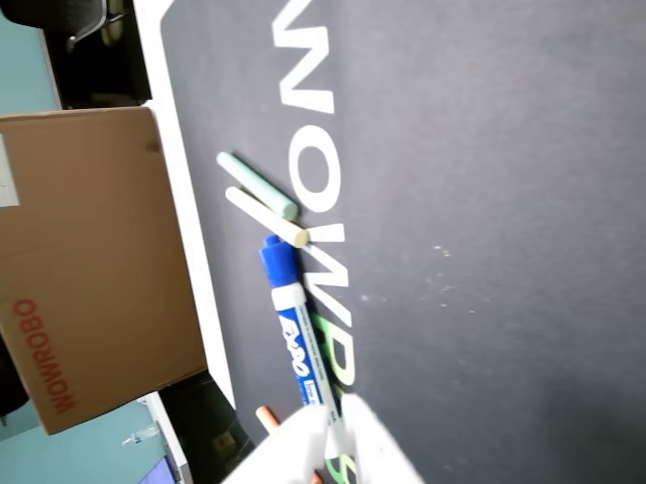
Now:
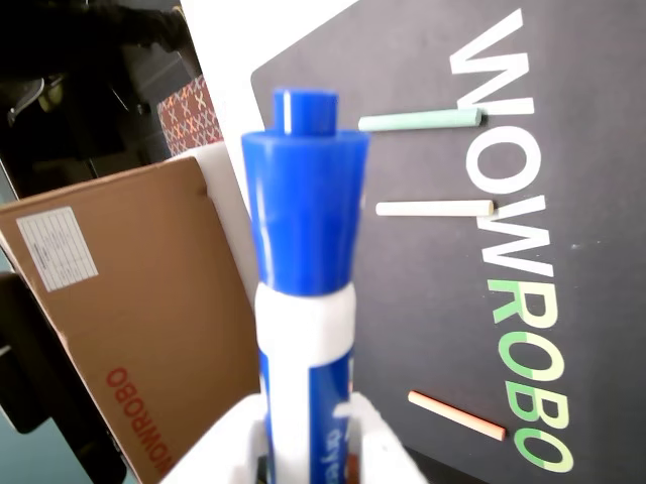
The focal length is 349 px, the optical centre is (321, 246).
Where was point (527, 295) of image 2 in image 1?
[334, 341]
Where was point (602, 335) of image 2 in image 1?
[387, 416]
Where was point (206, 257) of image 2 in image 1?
[143, 213]
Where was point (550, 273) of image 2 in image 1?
[349, 322]
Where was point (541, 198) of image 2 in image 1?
[341, 227]
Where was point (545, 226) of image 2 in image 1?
[345, 263]
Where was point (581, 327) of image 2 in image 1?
[372, 398]
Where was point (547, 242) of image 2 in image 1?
[346, 284]
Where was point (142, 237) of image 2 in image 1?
[73, 178]
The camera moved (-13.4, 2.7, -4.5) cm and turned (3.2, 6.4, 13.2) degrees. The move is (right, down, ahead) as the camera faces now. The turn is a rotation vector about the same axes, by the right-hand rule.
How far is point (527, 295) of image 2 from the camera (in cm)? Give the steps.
In image 1: (334, 341)
Lens distortion: small
With the camera's turn undone = (334, 341) rotated by (-3.2, -6.4, -13.2) degrees = (319, 361)
Parallax in x = 319 − 527 = -208 px
Pixels from centre = 319 − 321 = -2 px
Depth = (focal length × move right − pixels from centre × move ahead) ÷ parallax = (349 × (-13.4) − (-2) × (-4.5)) ÷ (-208) = (-4676.6 − 9) ÷ (-208) = -4685.6 ÷ (-208) = 22.5 cm
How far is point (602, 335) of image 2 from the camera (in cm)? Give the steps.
In image 1: (387, 416)
Lens distortion: small
With the camera's turn undone = (387, 416) rotated by (-3.2, -6.4, -13.2) degrees = (388, 421)
Parallax in x = 388 − 602 = -214 px
Pixels from centre = 388 − 321 = 67 px
Depth = (focal length × move right − pixels from centre × move ahead) ÷ parallax = (349 × (-13.4) − 67 × (-4.5)) ÷ (-214) = (-4676.6 − (-301.5)) ÷ (-214) = -4375.1 ÷ (-214) = 20.4 cm
